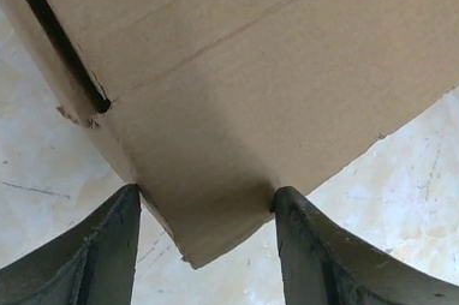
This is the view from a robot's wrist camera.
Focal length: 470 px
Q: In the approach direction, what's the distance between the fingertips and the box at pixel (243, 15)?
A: 3.8 cm
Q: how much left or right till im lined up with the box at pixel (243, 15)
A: right 0.9 cm
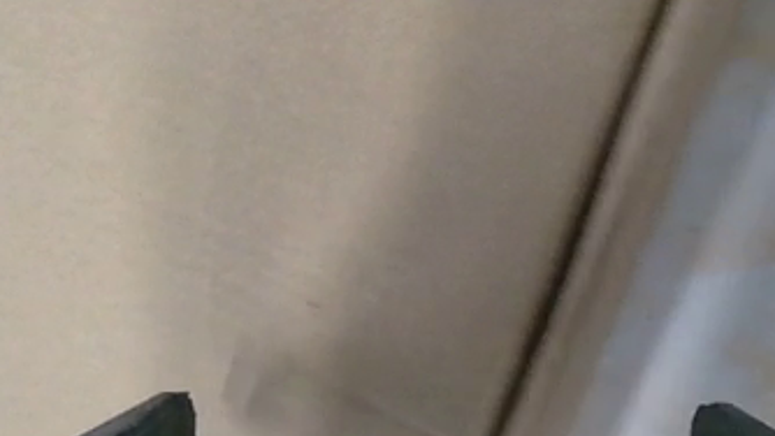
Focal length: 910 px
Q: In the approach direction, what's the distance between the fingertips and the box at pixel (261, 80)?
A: 3.8 cm
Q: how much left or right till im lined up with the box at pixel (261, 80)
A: left 2.6 cm
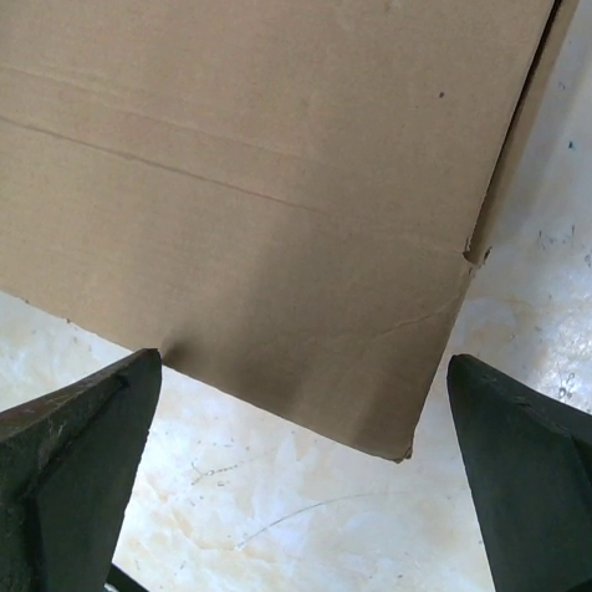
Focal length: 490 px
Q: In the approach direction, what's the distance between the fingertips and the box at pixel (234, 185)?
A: 3.8 cm
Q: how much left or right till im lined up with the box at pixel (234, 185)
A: left 1.9 cm
